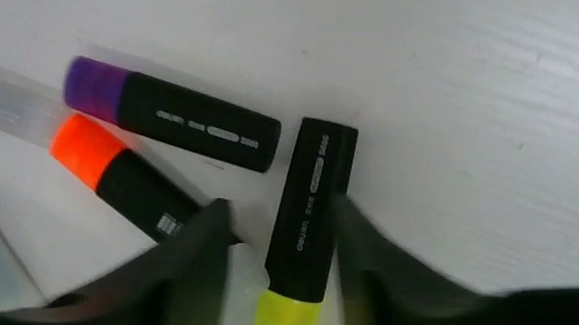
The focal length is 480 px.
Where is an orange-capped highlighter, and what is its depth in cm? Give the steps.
Location: (121, 177)
Endpoints: (104, 200), (139, 155)
Apparent span = sqrt((139 - 104)^2 + (200 - 155)^2) = 57 px
Actual span: about 2.6 cm
Distance from the camera = focal length * actual span / apparent span = 480 * 2.6 / 57 = 21.9 cm
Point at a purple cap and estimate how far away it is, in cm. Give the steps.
Location: (94, 82)
Endpoints: (87, 112), (103, 62)
Apparent span = sqrt((103 - 87)^2 + (112 - 62)^2) = 52 px
Actual span: about 2.4 cm
Distance from the camera = focal length * actual span / apparent span = 480 * 2.4 / 52 = 22.2 cm
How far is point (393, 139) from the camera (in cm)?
19.7
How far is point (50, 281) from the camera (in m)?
0.250
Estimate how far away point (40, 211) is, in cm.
25.0
